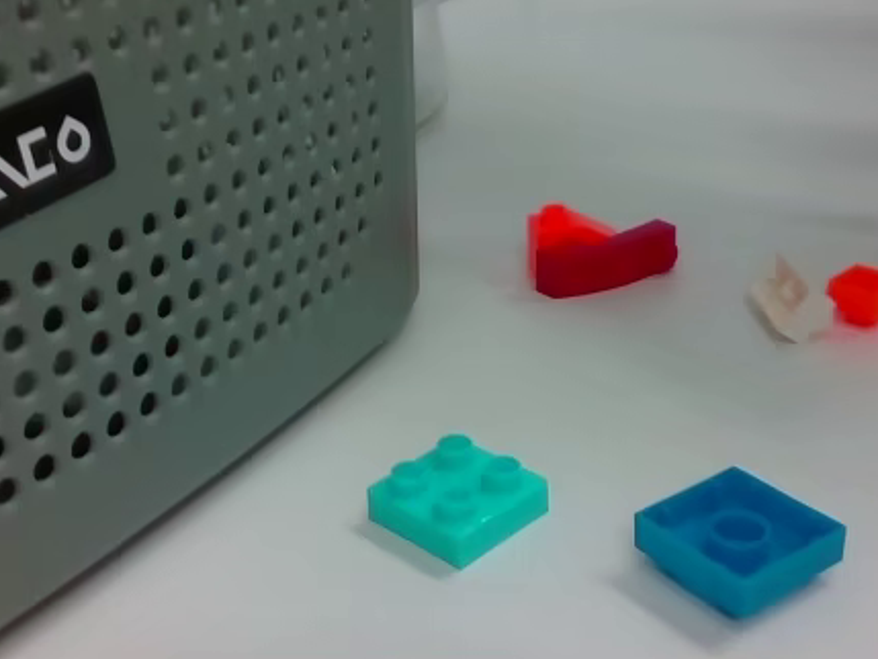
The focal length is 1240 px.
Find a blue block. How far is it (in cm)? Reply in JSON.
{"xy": [731, 537], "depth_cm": 27.8}
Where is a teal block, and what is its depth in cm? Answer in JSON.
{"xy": [457, 500], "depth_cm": 29.1}
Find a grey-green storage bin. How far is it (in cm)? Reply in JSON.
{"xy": [70, 111], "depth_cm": 25.2}
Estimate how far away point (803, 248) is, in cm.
43.2
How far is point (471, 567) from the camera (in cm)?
28.6
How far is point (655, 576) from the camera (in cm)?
27.8
